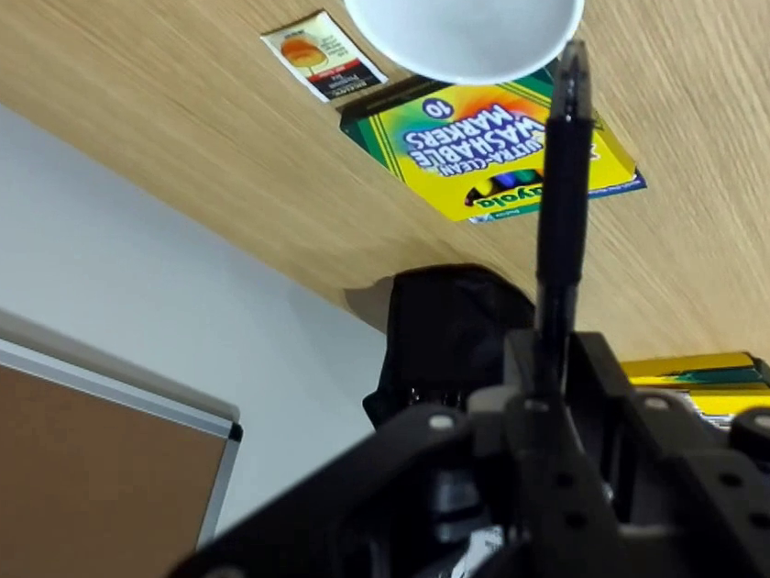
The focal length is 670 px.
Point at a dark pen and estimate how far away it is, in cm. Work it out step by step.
Location: (570, 112)
Edge pixels: (540, 217), (586, 220)
Span in pixels = √((586 − 540)² + (220 − 217)²) = 46 px
Physical span ≈ 1.1 cm
Depth = focal length × physical span / span in pixels = 670 × 1.1 / 46 = 16.0 cm
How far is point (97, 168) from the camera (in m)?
0.64
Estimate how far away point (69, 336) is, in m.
0.61
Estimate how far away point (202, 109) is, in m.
0.50
